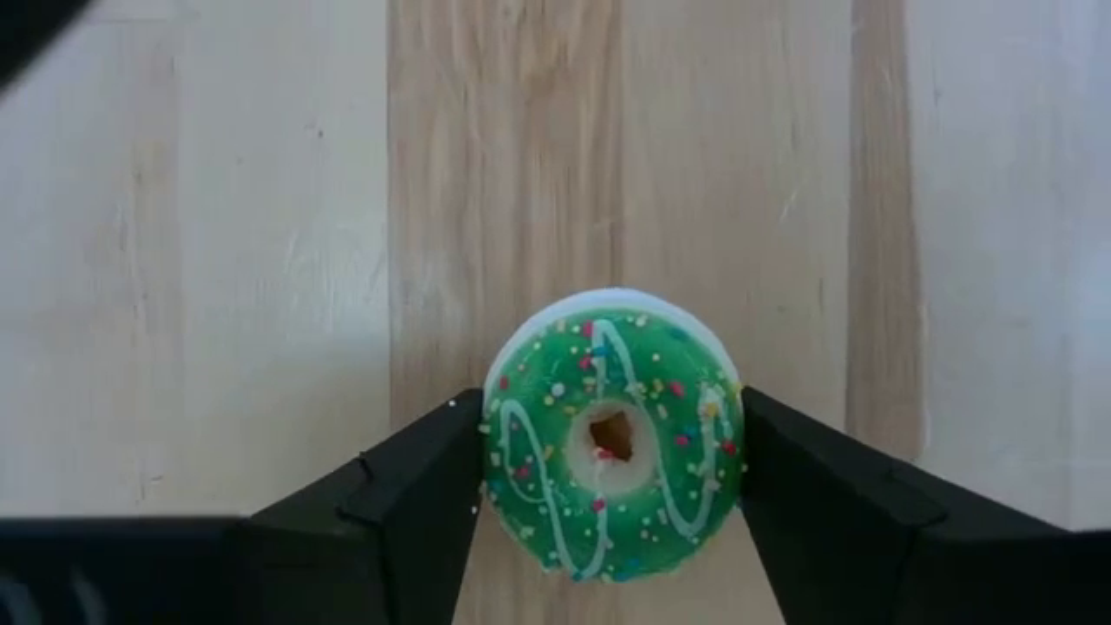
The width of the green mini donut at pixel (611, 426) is 0.04 m.
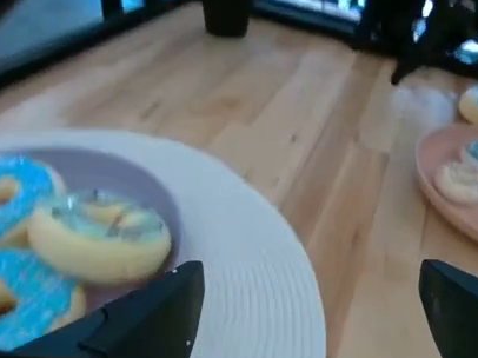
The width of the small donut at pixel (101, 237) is 0.08 m.
